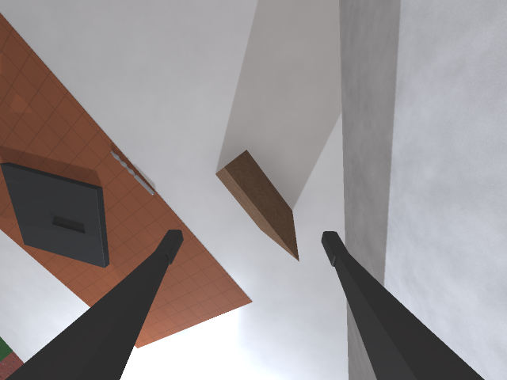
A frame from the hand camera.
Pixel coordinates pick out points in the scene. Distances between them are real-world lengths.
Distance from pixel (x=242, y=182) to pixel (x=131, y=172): 7.5 inches
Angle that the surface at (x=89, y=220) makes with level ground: 0 deg
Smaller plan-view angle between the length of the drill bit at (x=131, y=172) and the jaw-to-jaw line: 49 deg
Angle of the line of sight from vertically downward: 21 deg
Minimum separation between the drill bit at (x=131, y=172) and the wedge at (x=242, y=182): 3.7 inches
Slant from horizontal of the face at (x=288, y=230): 90 deg
